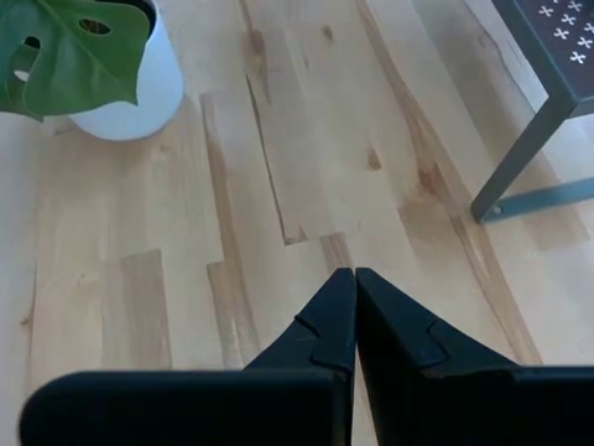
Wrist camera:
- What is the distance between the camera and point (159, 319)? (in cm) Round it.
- Around 28 cm
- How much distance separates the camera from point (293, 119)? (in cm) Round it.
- Around 34 cm
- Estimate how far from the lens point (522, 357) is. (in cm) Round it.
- Around 25 cm
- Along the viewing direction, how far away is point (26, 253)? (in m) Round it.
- Around 0.30 m
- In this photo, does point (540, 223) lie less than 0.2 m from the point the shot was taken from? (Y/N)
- N
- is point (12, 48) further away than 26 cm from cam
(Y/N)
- N
